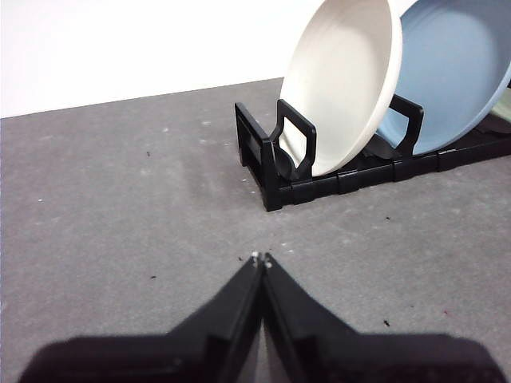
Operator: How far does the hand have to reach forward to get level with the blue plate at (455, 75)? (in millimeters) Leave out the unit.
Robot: 306
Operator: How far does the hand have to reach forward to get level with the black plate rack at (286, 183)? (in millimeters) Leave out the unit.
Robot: 239
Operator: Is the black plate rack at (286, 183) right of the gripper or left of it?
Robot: right
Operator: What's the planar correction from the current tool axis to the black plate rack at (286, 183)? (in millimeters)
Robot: right: 26, then down: 51
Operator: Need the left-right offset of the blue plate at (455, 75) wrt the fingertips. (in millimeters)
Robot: right: 213
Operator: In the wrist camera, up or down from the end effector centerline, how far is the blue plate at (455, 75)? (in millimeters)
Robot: up: 52
